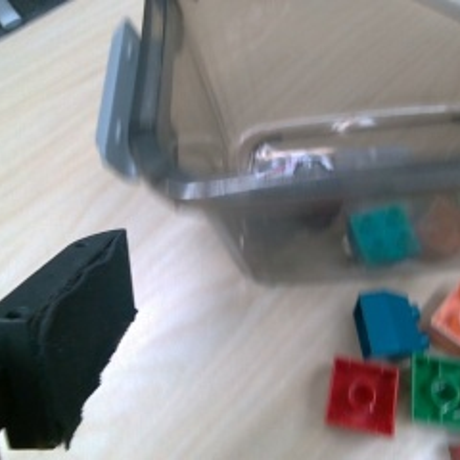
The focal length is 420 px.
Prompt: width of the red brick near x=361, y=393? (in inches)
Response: 1.2 in.

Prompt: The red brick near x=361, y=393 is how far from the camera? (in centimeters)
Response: 20.2 cm.

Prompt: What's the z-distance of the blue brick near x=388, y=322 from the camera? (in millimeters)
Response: 206 mm.

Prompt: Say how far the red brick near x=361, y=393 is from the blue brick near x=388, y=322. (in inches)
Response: 1.4 in.

